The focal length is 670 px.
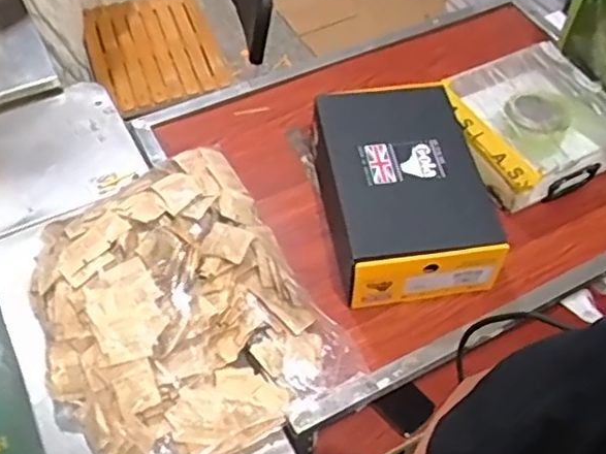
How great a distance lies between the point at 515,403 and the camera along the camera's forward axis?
0.307 m

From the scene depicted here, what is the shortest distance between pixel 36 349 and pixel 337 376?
1.336 ft

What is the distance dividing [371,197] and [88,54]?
950 millimetres

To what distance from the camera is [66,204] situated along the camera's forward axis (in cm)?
109.6

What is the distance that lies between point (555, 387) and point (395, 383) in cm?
58.8

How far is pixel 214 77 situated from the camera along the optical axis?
149.5cm

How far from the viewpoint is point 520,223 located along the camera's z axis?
3.257 feet

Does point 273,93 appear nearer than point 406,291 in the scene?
No

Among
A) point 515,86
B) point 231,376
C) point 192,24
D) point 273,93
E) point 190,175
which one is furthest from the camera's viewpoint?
point 192,24

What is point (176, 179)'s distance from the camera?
3.131 feet

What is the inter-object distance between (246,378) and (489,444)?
22.54 inches

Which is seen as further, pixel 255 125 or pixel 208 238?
pixel 255 125

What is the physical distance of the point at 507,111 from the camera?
1033mm

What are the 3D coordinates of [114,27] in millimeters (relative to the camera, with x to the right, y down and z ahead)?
(-448, -474, 1605)

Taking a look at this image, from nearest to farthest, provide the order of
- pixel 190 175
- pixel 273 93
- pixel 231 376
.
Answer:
pixel 231 376 → pixel 190 175 → pixel 273 93

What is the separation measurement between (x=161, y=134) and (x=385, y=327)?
50.6cm

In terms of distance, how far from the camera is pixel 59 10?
1.502 metres

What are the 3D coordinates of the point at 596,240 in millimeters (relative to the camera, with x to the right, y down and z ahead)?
(457, 22, 1023)

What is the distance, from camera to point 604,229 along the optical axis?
3.376ft

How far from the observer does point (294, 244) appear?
102.4cm

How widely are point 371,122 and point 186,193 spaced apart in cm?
27.8

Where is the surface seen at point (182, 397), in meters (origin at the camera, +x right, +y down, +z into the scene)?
(-0.144, 0.203, 0.794)
